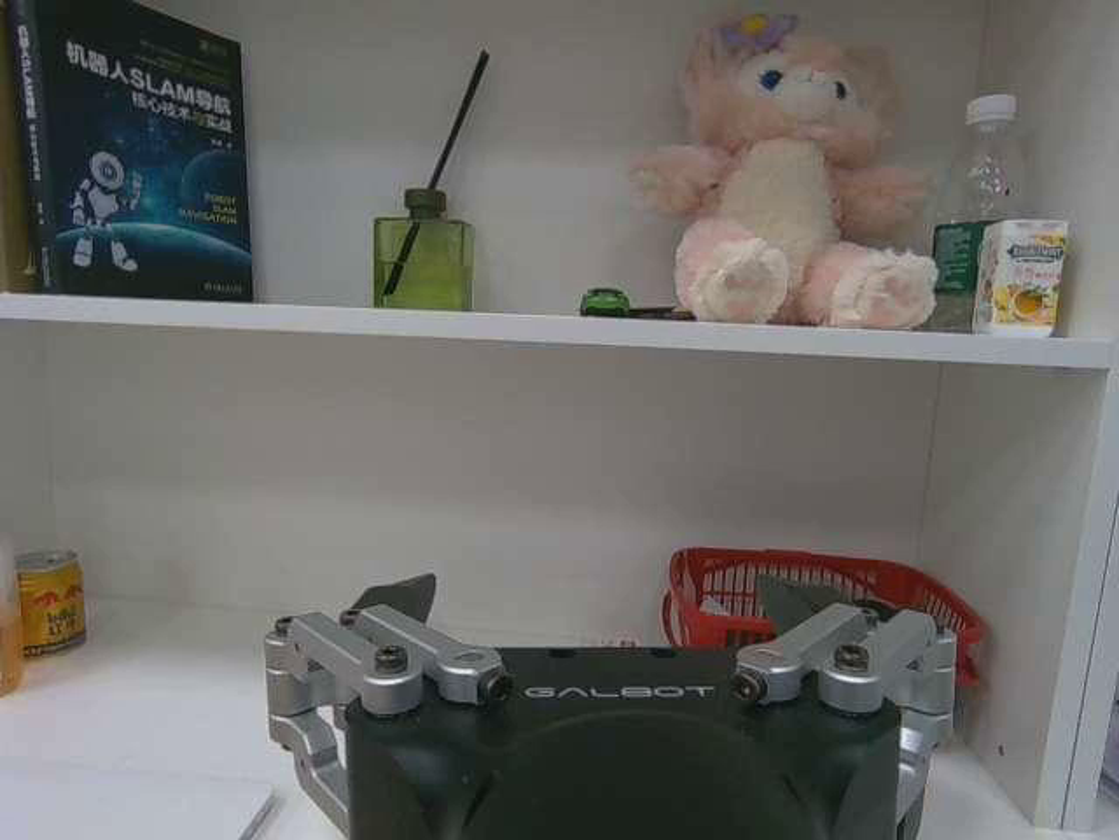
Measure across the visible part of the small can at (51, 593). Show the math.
Physical span: about 9.4 cm
Edge pixels: (48, 551), (56, 651)
Apparent span = sqrt((56 - 48)^2 + (651 - 551)^2) = 100 px
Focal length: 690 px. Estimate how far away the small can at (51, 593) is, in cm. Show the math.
Distance from the camera = focal length * physical span / apparent span = 690 * 9.4 / 100 = 64.9 cm
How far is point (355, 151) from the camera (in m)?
0.667
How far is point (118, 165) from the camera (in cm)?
56.4
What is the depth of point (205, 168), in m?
0.632
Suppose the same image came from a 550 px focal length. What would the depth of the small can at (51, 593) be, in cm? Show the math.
Distance from the camera = focal length * physical span / apparent span = 550 * 9.4 / 100 = 51.7 cm
